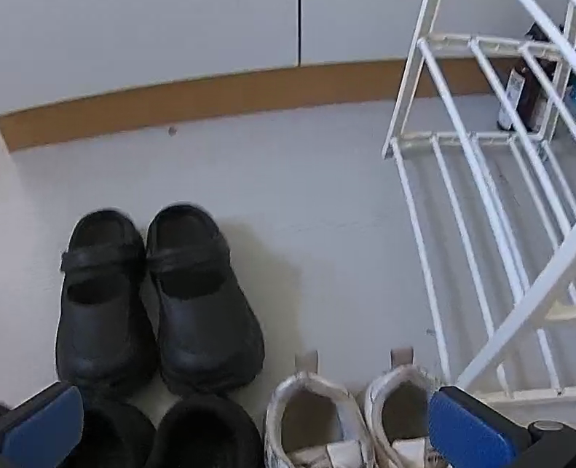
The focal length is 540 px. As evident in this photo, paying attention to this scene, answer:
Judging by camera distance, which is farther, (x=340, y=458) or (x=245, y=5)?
(x=245, y=5)

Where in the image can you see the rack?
(558,134)

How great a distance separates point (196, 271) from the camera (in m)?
0.570

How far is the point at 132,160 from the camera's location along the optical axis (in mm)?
814

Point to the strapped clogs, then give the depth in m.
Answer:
[205, 327], 0.542 m

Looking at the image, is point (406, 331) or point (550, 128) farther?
point (550, 128)

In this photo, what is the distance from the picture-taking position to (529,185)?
74.0 cm

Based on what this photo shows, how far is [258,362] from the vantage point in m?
0.554

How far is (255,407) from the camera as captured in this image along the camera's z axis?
1.841 feet

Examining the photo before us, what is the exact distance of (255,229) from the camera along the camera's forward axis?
0.724m

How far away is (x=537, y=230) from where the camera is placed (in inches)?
28.48

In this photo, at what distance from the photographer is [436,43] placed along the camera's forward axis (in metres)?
0.652

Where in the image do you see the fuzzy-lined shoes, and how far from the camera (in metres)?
(157, 461), 0.440 metres

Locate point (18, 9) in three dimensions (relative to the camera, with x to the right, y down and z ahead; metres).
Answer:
(-0.364, -0.313, 0.632)

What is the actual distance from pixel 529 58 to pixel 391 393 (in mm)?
469

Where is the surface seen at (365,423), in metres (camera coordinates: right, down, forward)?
(0.072, 0.172, 0.471)

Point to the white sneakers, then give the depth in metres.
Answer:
(361, 447), 0.437 metres

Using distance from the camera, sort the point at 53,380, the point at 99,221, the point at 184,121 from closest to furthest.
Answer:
the point at 53,380
the point at 99,221
the point at 184,121

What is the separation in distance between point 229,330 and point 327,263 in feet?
0.622

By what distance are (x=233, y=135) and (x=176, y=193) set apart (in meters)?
0.147

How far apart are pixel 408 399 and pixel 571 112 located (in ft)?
1.981
